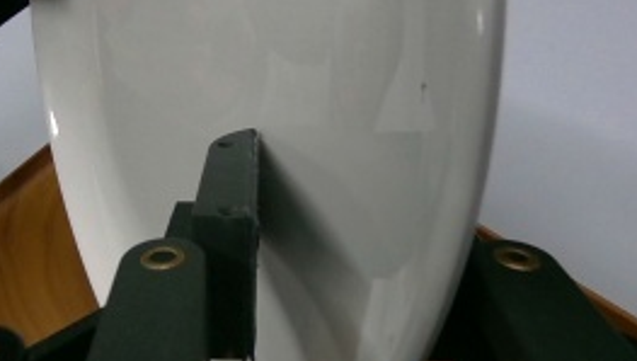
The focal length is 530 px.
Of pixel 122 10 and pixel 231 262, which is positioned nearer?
pixel 231 262

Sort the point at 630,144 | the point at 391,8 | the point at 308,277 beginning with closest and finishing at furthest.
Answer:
the point at 391,8, the point at 308,277, the point at 630,144

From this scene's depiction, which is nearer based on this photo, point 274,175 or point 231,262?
point 231,262

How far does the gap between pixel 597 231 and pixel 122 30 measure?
216mm

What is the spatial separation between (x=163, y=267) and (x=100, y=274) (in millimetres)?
134

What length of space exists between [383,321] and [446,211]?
2.3 centimetres

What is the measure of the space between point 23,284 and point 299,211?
0.270m

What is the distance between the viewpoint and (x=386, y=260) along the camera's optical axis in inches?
3.07

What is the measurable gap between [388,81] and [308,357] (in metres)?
0.048

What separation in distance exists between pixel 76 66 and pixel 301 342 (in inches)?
5.30

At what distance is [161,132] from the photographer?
150mm

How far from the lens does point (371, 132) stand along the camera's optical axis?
7.8 cm

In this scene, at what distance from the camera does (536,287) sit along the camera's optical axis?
0.071 metres

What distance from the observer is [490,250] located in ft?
0.255

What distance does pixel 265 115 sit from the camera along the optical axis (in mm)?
101

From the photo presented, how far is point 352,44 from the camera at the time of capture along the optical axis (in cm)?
8.0

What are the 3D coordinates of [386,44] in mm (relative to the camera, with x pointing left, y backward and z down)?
(-9, -73, -19)

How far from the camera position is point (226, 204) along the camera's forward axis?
0.076m

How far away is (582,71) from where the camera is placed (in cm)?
30.0

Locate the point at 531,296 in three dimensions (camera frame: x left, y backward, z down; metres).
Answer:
(-0.026, -0.069, 0.014)

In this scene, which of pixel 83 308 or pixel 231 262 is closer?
pixel 231 262

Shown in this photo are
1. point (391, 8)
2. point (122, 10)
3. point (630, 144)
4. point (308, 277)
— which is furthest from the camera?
point (630, 144)

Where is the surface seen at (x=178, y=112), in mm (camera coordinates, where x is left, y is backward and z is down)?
(38, -140, -18)
